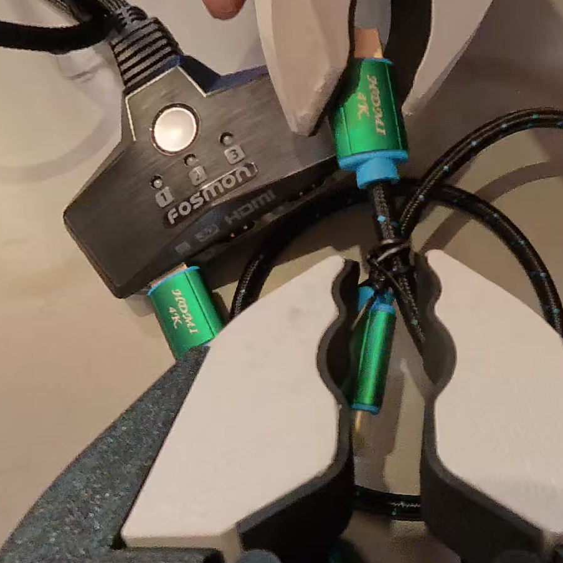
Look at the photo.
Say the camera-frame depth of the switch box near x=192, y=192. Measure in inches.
Around 6.5 inches
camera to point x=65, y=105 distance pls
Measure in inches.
Around 8.7 inches
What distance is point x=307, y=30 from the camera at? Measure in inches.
Around 4.7 inches
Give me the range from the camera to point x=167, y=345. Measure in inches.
Around 7.2 inches
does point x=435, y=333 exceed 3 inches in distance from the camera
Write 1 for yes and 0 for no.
1
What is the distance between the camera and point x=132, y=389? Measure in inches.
Around 7.1 inches
